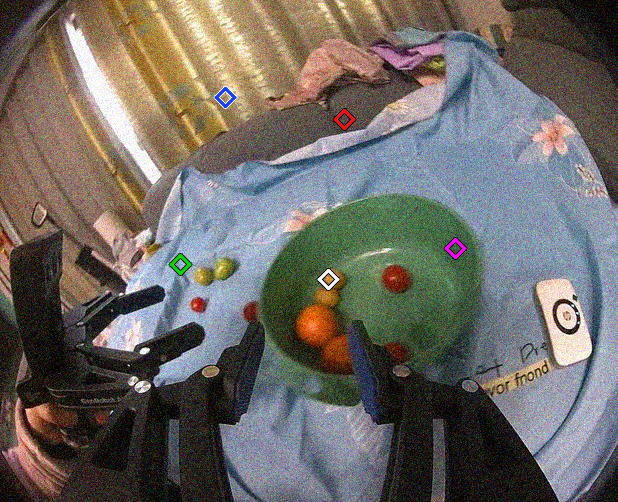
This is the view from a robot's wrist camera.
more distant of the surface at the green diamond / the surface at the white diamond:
surface at the green diamond
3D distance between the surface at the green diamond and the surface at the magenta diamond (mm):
569
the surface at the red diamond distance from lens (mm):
560
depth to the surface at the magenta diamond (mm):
196
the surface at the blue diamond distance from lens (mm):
850
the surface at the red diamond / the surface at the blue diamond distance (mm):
676
